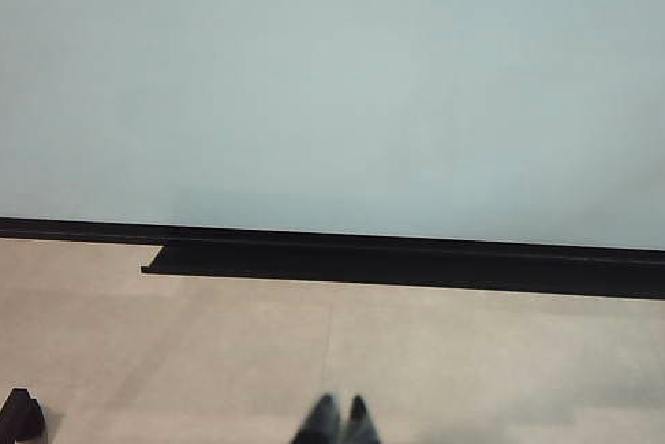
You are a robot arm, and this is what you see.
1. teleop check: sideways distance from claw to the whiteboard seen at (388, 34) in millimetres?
Right by 1 mm.
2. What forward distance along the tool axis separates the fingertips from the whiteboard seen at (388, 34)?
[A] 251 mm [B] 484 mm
[A] 251 mm
